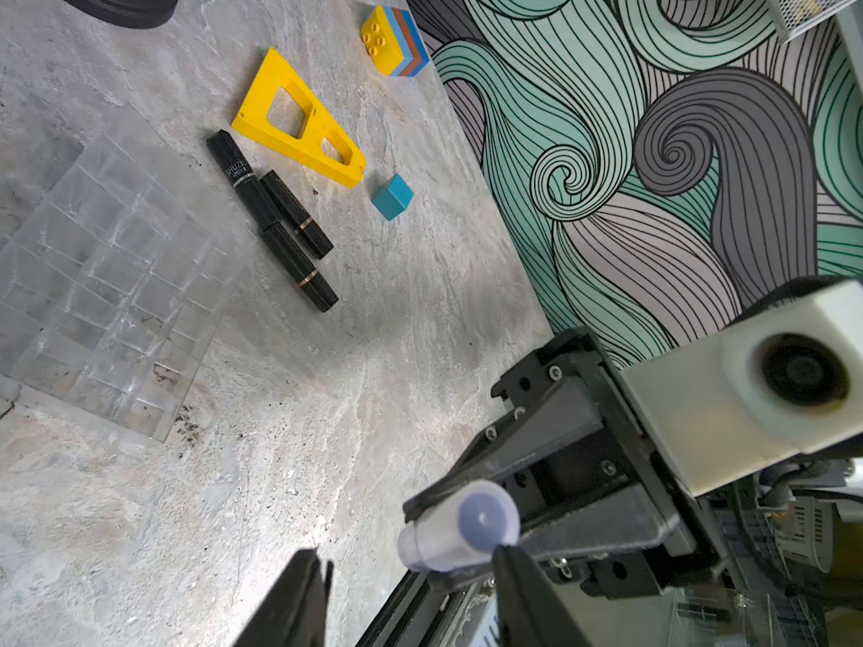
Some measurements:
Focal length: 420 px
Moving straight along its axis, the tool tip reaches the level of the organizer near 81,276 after 17.8 centimetres.
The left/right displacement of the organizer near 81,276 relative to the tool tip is 20.0 centimetres to the left.
